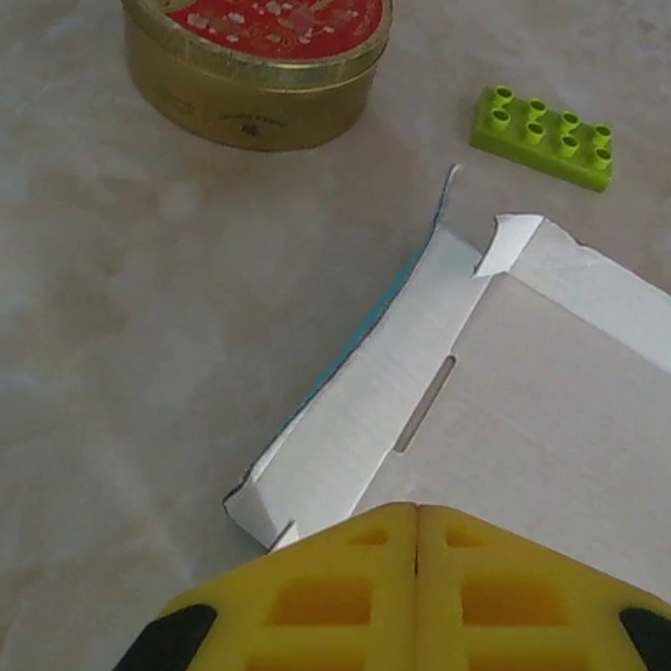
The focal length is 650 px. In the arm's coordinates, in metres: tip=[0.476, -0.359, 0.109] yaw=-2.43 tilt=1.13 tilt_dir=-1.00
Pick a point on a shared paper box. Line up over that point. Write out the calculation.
Shared paper box: pixel (638, 479)
Where the gripper would land: (314, 644)
Offset right in the image ≈ 0.101 m
Offset up in the image ≈ 0.054 m
Image right, in the arm's axes = (cos(yaw), sin(yaw)) = (cos(-2.43), sin(-2.43)) = (-0.757, -0.653)
Image up, in the arm's axes = (-sin(yaw), cos(yaw)) = (0.653, -0.757)
Move = offset right × image right + offset up × image up = 0.101 × (-0.757, -0.653) + 0.054 × (0.653, -0.757) = (-0.041, -0.107) m
Target = tip + move = (0.476, -0.359) + (-0.041, -0.107) = (0.435, -0.466) m
Length of the move = √((-0.041)² + (-0.107)²) = 0.115 m
Lined up before moving (within 0.02 m)? 0.115 ≥ 0.02, so no
